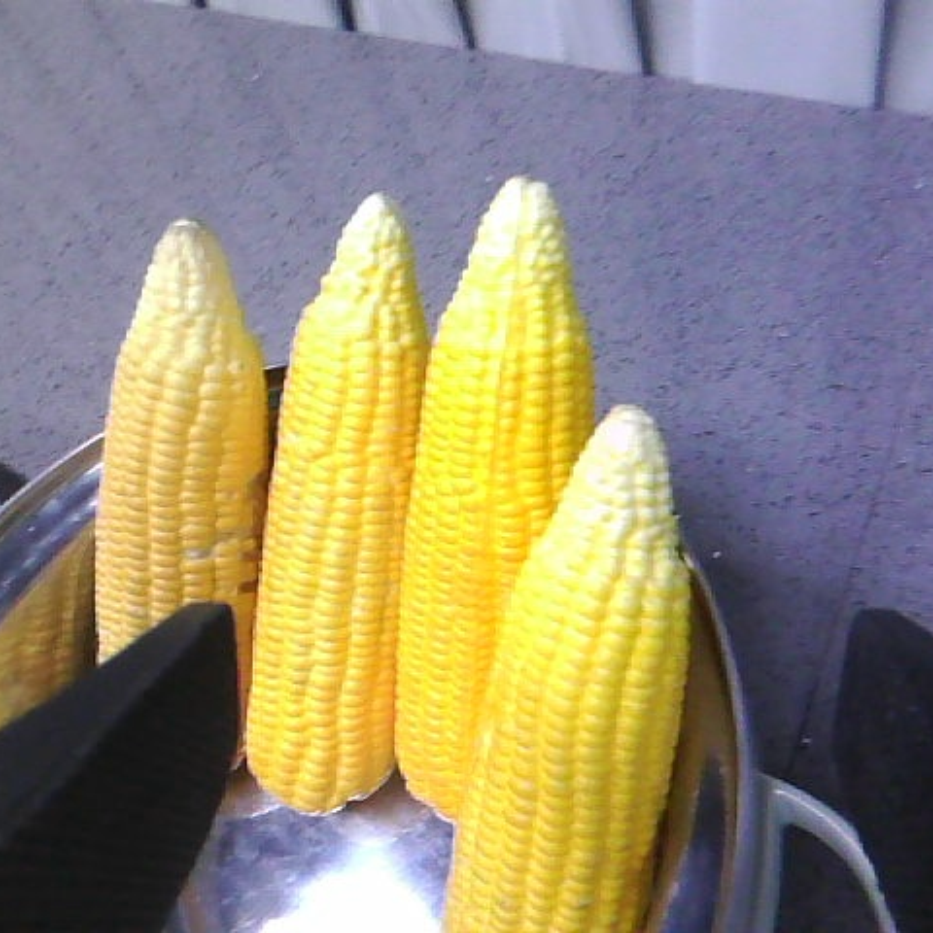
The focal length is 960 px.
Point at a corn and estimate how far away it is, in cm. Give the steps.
Pixel: (325, 622)
Opposite edges: (313, 811), (365, 201)
Apparent size = sqrt((365 - 313)^2 + (811 - 201)^2) = 612 px
Physical size: about 17.7 cm
Depth = focal length * physical size / apparent size = 960 * 17.7 / 612 = 27.8 cm
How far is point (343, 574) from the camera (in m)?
0.264
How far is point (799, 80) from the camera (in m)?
0.520
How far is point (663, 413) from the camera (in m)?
0.431
